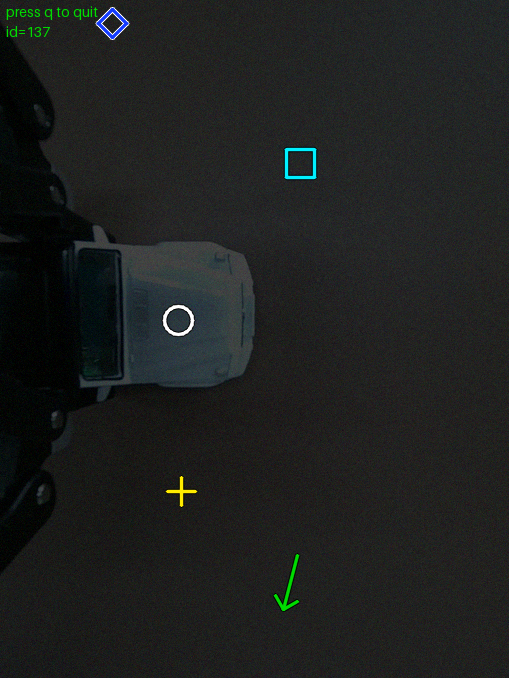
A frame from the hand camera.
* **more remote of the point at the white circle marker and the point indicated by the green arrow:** the point indicated by the green arrow
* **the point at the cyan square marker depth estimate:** 16 centimetres
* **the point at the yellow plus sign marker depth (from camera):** 17 centimetres
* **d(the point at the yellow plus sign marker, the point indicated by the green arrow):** 7 centimetres
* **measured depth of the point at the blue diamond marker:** 16 centimetres
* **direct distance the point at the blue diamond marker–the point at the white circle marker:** 13 centimetres
